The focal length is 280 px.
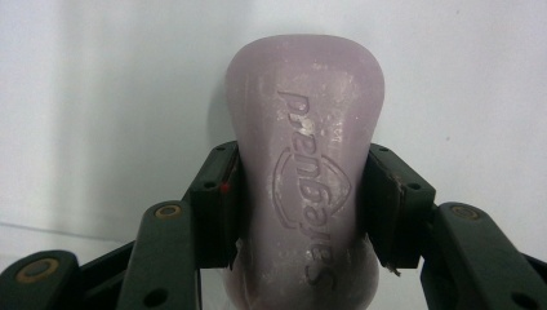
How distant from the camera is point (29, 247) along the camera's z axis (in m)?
0.127

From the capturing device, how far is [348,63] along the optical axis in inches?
2.74

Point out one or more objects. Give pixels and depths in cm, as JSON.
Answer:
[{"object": "lilac soap", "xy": [303, 169], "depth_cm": 6.8}]

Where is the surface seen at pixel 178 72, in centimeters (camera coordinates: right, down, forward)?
(-3.9, -3.4, 11.5)

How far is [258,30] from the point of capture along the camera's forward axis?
11.2 centimetres

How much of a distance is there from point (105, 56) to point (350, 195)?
111 millimetres

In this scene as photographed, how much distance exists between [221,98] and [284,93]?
5.6 centimetres

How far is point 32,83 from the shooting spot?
11.6 centimetres

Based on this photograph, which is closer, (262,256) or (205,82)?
(262,256)

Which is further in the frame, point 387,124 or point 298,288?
point 387,124

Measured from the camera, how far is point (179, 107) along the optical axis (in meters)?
0.117

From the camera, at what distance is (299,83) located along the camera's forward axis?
67 millimetres

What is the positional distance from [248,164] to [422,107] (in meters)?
0.084

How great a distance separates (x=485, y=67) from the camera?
115mm

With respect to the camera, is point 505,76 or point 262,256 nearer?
point 262,256

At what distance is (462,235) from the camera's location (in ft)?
0.192

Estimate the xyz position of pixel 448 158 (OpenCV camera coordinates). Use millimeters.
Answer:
(76, 1, 120)

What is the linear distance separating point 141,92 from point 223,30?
0.043 metres
